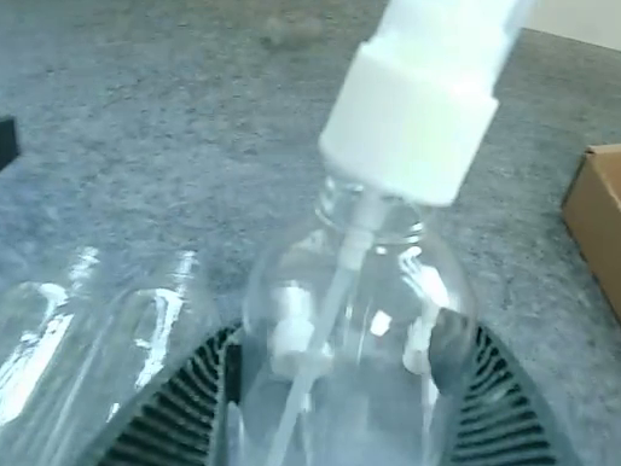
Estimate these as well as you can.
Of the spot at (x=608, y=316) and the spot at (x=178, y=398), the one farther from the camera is the spot at (x=608, y=316).
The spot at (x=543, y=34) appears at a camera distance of 39.5 cm.
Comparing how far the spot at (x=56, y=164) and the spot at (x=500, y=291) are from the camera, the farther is the spot at (x=56, y=164).
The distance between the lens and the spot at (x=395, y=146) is 7.5 cm.
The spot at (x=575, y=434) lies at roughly 19.4 cm from the camera.
